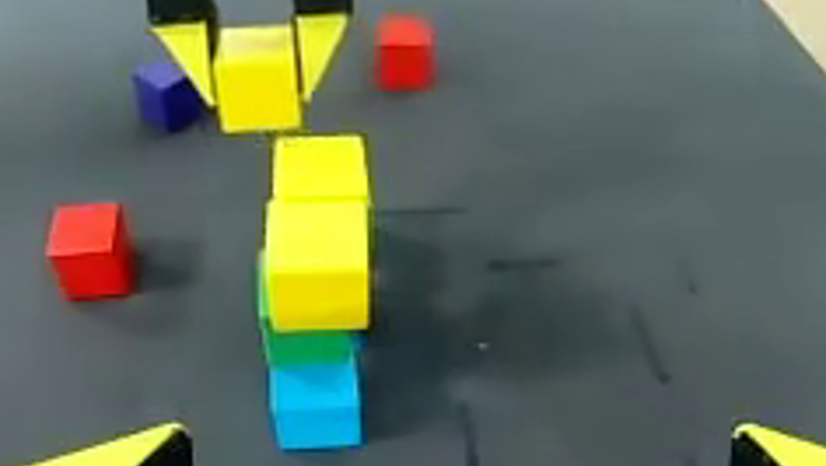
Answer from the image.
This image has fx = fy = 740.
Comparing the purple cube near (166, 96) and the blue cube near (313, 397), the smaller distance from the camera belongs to the blue cube.
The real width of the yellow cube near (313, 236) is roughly 3 cm.
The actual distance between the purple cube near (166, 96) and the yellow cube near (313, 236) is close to 20 cm.
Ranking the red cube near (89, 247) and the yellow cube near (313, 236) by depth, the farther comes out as the red cube.
